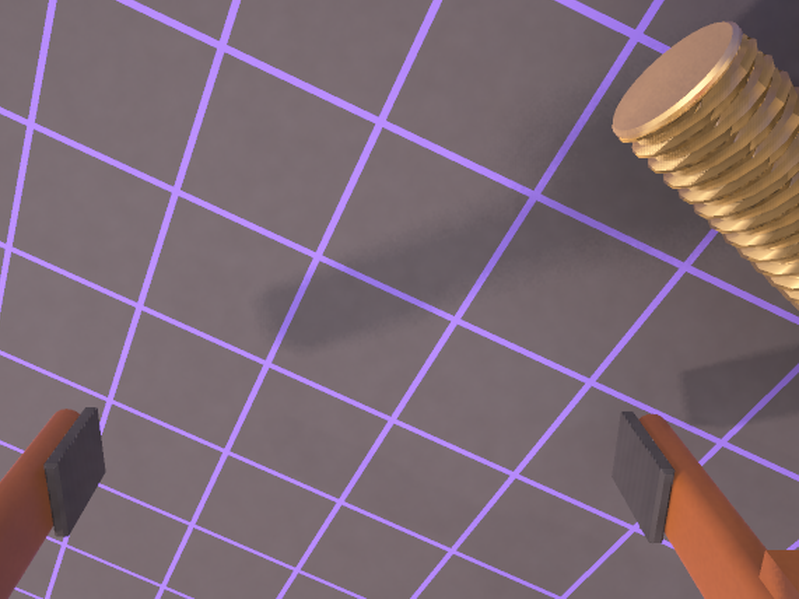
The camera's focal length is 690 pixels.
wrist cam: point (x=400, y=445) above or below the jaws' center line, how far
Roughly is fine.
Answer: Down by 1 cm.
